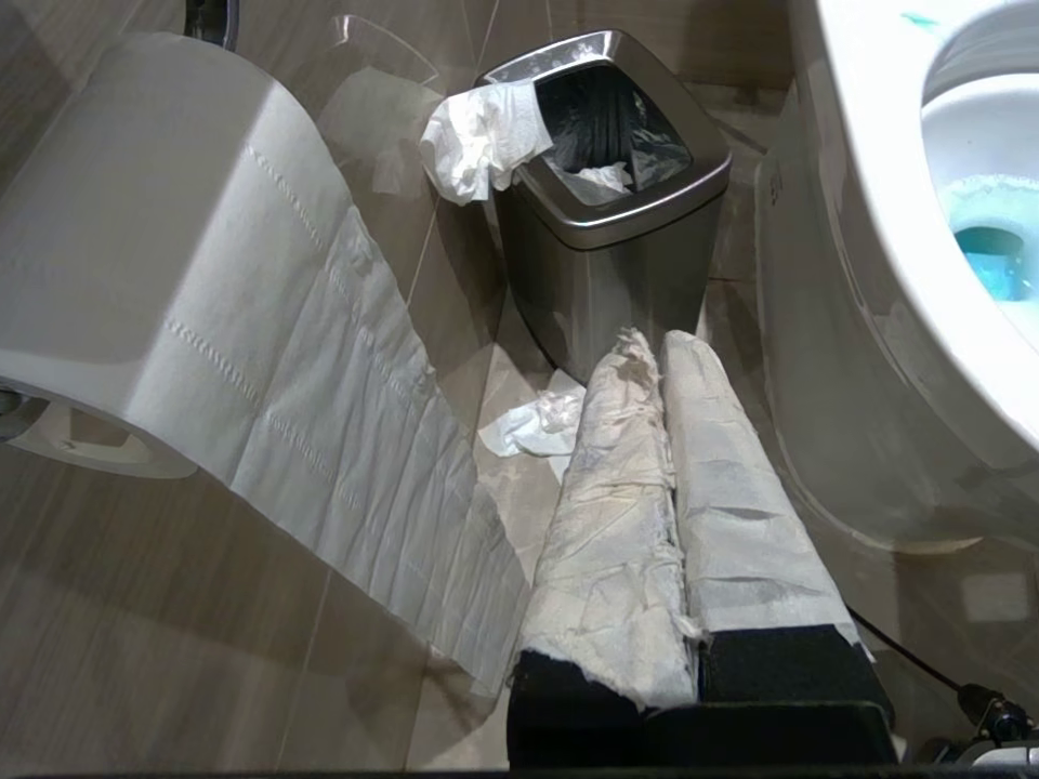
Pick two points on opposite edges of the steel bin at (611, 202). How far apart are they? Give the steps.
True size ≈ 22.0 cm
Endpoints: (498, 225), (729, 179)
Apparent size = sqrt((729 - 498)^2 + (225 - 179)^2) = 236 px
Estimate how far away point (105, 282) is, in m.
0.15
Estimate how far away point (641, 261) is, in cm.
63.8
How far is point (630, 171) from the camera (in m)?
0.76
